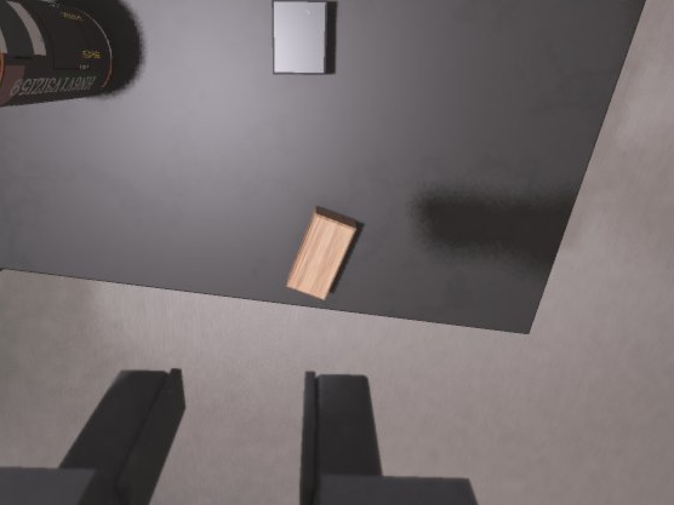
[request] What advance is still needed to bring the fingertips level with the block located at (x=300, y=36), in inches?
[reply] 9.3
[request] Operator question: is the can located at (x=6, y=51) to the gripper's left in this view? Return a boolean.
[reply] true
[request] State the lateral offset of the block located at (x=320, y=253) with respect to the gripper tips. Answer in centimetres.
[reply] 1.8 to the right
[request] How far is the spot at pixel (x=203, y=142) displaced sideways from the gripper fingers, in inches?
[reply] 2.5 to the left
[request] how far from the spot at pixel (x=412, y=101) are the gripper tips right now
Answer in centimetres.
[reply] 26.9
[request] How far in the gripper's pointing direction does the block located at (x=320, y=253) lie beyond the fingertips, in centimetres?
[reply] 23.1
